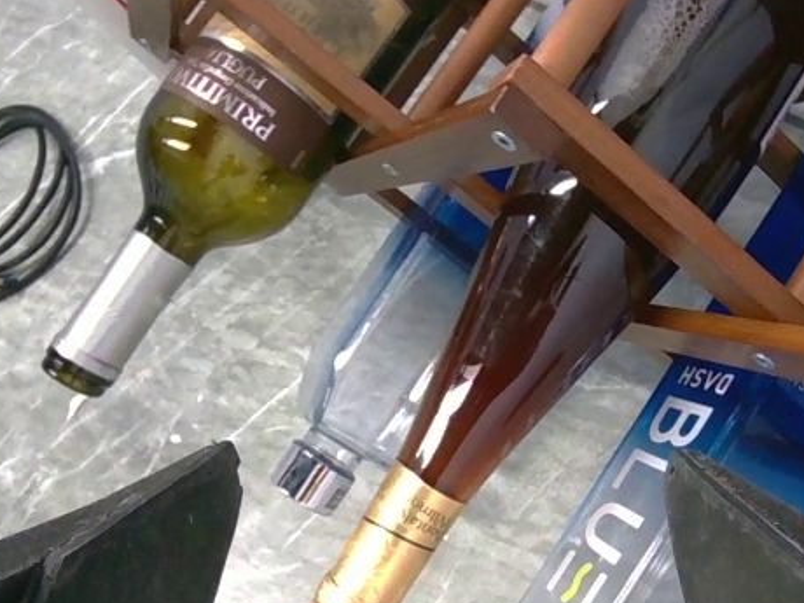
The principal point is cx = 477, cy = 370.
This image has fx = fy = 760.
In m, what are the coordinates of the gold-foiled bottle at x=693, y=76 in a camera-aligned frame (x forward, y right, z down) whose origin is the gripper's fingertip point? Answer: 0.096, 0.076, -0.114
